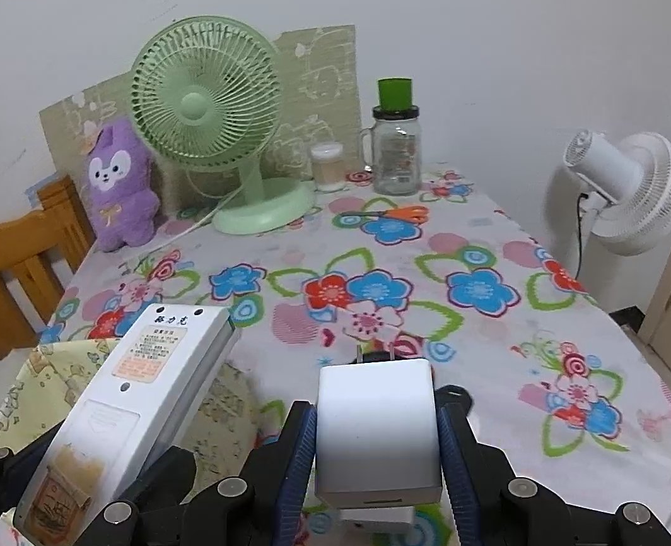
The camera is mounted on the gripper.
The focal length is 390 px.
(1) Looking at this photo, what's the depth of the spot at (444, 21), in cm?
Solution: About 57.7 cm
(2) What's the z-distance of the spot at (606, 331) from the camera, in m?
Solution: About 0.323 m
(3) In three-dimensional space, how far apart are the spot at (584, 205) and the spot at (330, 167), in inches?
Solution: About 20.0 in
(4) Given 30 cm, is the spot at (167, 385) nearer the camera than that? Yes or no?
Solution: Yes
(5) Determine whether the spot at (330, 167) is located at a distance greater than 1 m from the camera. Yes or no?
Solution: No
